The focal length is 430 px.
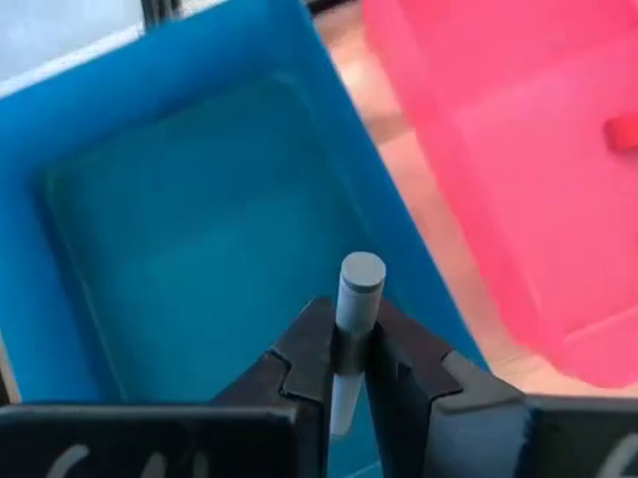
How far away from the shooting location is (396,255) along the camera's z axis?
0.228 m

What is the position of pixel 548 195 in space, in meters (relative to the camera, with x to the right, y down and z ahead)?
(0.138, -0.026, 0.259)

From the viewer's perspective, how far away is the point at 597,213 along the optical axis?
0.257 meters

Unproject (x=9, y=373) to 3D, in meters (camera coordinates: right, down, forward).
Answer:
(-0.178, 0.078, 0.242)

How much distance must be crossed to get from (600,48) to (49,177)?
35.1 centimetres

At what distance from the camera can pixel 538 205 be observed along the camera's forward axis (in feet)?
0.848

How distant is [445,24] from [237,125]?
0.488 feet

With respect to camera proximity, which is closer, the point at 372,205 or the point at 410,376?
the point at 410,376

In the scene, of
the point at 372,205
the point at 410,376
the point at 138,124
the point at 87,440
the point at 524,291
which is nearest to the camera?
the point at 87,440

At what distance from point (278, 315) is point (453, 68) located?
0.188 meters

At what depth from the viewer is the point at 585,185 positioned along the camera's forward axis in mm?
260

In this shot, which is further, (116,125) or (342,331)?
(116,125)

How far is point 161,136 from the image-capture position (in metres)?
0.265

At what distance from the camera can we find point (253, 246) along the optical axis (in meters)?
0.255

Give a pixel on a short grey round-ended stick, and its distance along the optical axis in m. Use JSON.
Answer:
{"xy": [352, 319], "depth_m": 0.084}

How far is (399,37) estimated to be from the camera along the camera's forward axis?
0.742 feet

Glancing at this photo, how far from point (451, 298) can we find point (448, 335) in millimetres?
25

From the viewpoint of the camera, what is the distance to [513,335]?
242 millimetres
